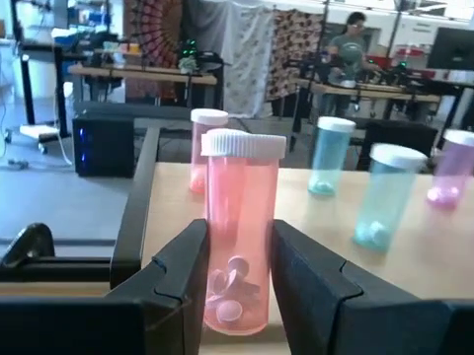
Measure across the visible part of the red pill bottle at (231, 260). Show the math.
Physical span ≈ 6.3 cm
Endpoints: (224, 333), (245, 132)
Span in the image = √((245 - 224)² + (333 - 132)²) = 202 px
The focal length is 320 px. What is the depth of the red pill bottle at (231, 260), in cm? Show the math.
Depth = focal length · physical span / span in the image = 320 · 6.3 / 202 = 10.0 cm
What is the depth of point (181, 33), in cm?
439.0
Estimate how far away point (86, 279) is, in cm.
33.9
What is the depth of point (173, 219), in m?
0.212
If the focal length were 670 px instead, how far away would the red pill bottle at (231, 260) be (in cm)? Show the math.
Depth = focal length · physical span / span in the image = 670 · 6.3 / 202 = 20.9 cm
